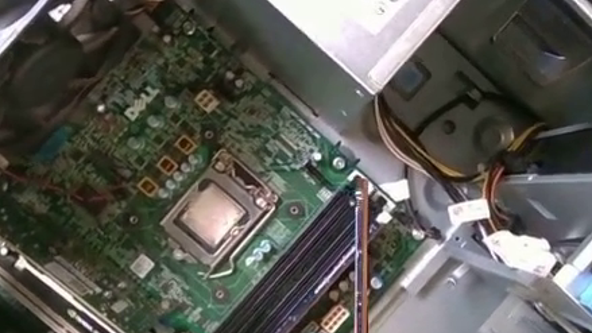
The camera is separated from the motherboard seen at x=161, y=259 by 35.4 cm.
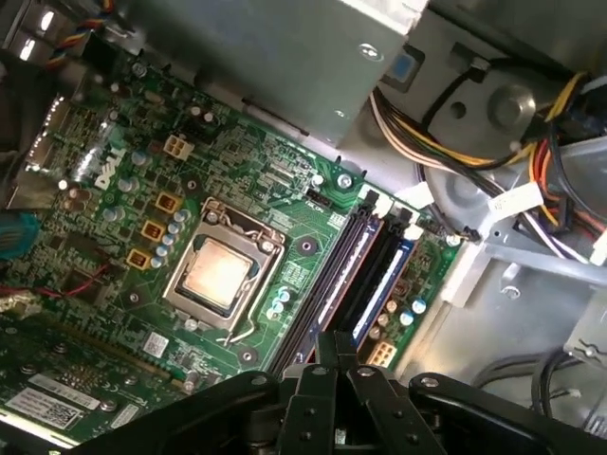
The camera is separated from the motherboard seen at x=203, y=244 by 21.3 cm.
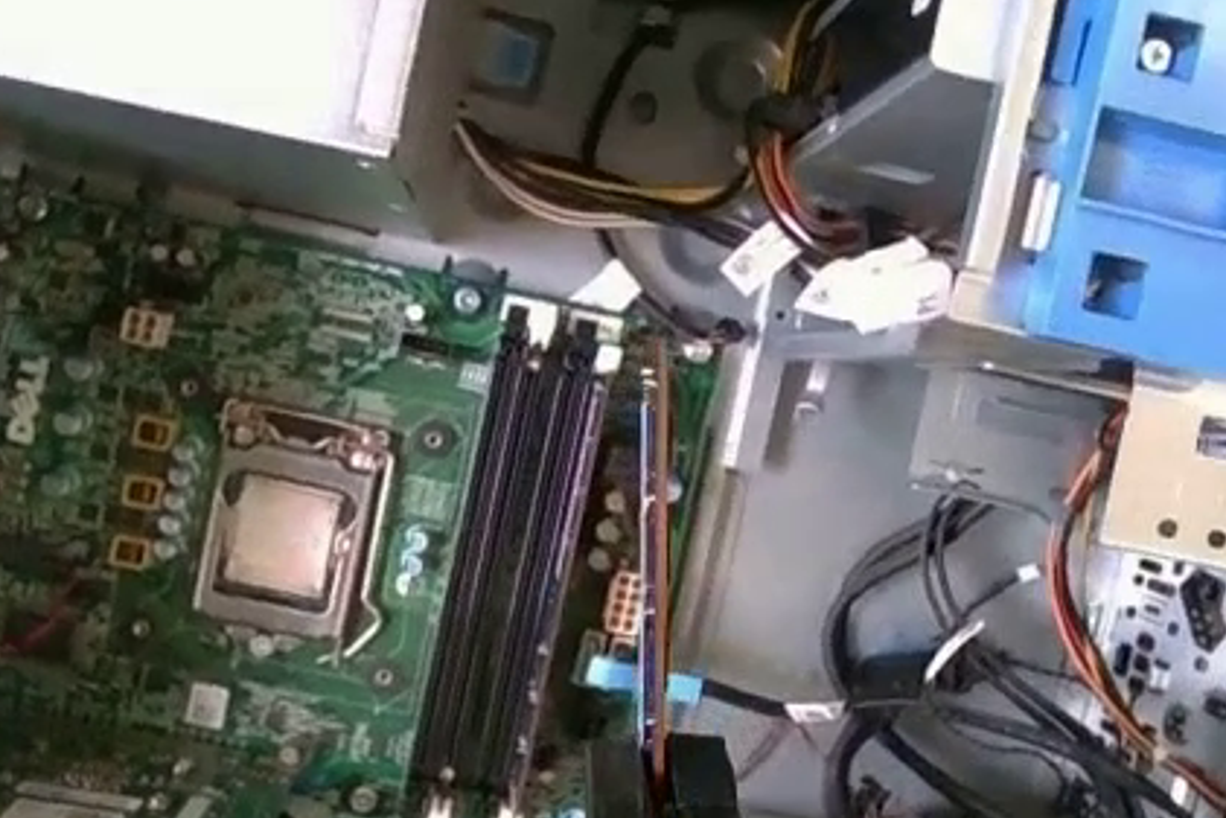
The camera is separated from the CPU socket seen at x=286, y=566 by 34.7 cm.
